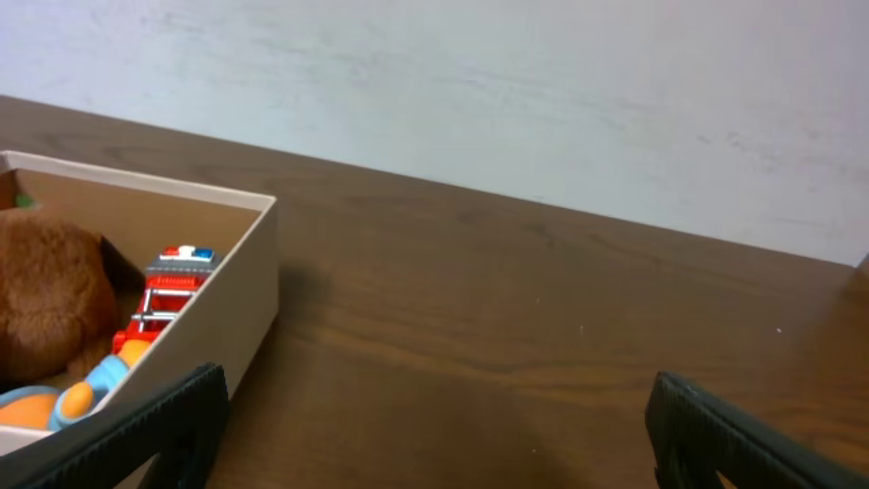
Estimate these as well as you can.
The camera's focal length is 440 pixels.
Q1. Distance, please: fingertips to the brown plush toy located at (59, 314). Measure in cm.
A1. 25 cm

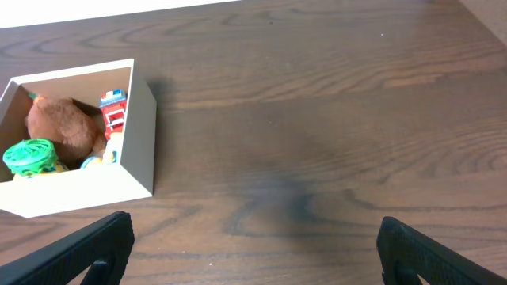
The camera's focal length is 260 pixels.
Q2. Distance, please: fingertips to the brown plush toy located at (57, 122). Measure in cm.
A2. 38 cm

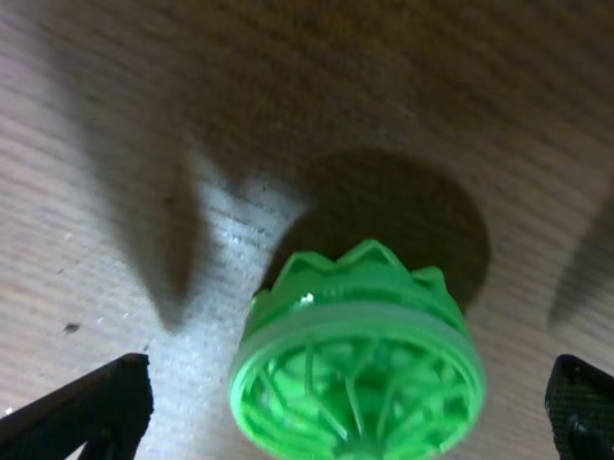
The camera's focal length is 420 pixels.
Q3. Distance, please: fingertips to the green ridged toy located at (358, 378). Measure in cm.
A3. 2 cm

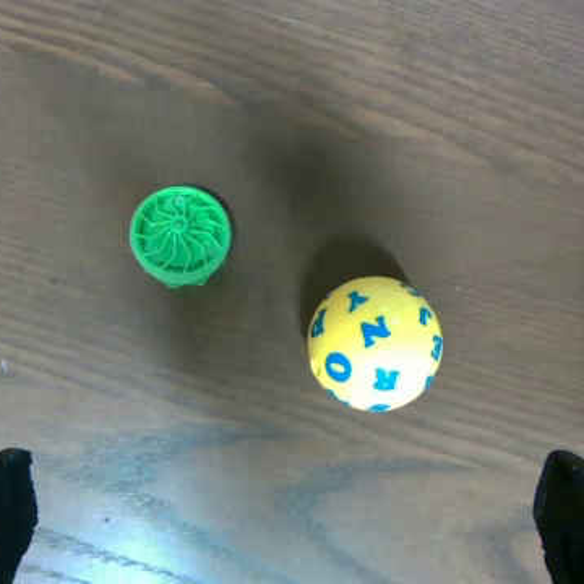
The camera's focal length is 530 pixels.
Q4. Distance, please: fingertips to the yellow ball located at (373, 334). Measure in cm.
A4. 15 cm

